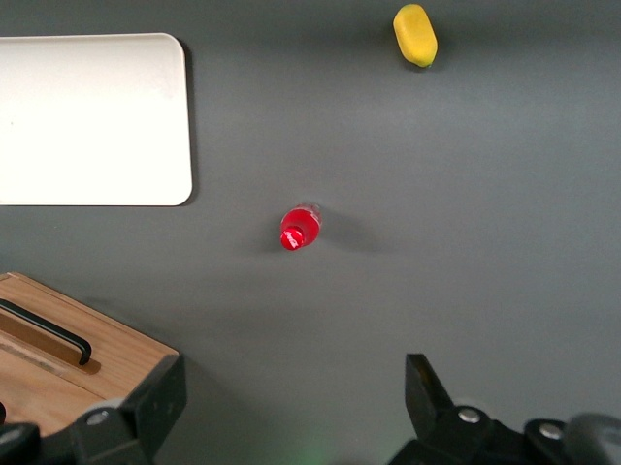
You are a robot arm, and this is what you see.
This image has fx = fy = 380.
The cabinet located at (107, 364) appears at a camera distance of 57.7 cm.
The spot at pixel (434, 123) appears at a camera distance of 57.9 cm.
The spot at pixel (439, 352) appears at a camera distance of 65.0 cm.
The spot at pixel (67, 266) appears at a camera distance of 66.4 cm.
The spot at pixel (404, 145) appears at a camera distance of 58.8 cm.
